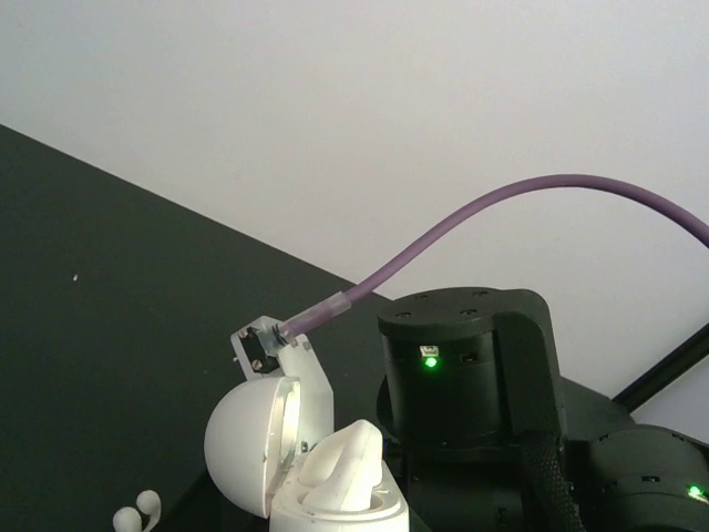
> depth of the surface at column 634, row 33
The depth is 56.0cm.
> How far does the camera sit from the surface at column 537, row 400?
Roughly 18.7cm.
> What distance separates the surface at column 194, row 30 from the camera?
I'd say 49.0cm.
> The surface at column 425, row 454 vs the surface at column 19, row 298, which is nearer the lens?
The nearer one is the surface at column 425, row 454.
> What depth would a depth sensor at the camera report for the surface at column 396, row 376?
Looks like 20.0cm.
